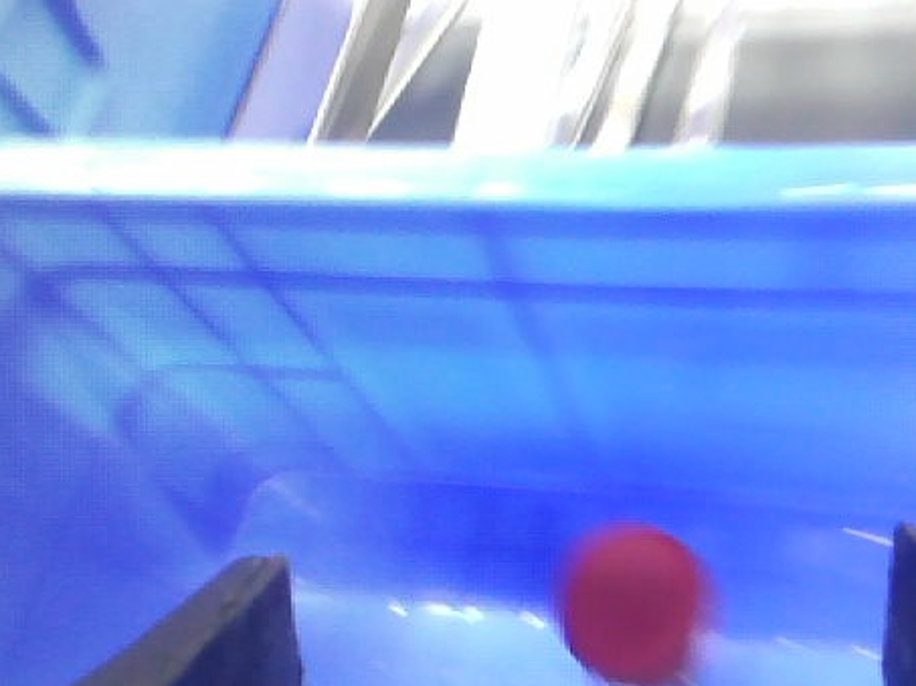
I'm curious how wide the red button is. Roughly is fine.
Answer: 4 cm.
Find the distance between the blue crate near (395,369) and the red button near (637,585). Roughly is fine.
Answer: 10 cm.
